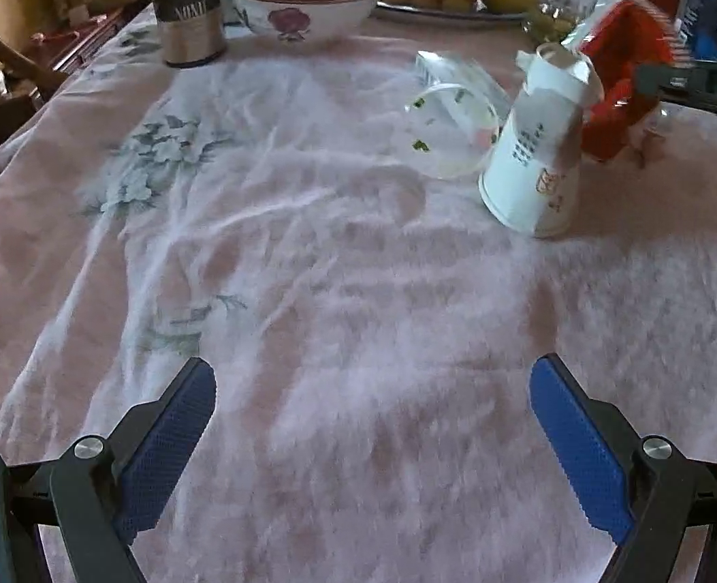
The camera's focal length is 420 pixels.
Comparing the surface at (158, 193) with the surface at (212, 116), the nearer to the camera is the surface at (158, 193).
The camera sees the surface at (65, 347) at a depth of 0.158 metres.
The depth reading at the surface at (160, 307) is 0.175 metres.
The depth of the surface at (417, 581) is 0.119 metres.
